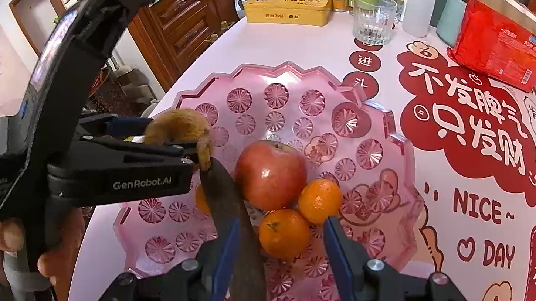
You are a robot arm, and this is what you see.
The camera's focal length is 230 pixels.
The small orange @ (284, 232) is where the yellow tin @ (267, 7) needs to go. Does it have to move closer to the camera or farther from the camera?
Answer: closer
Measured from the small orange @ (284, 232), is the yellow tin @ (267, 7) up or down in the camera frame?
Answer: up
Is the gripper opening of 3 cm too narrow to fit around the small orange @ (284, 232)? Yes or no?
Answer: Yes.
